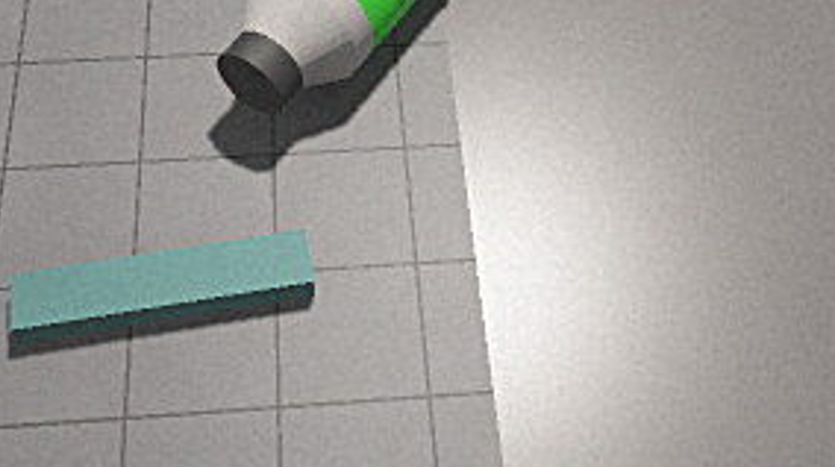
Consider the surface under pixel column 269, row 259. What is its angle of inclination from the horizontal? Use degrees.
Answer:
0°.
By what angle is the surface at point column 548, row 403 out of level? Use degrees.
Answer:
0°.
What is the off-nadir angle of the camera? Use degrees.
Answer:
29°.
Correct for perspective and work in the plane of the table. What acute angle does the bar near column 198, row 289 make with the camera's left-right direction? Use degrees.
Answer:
11°.
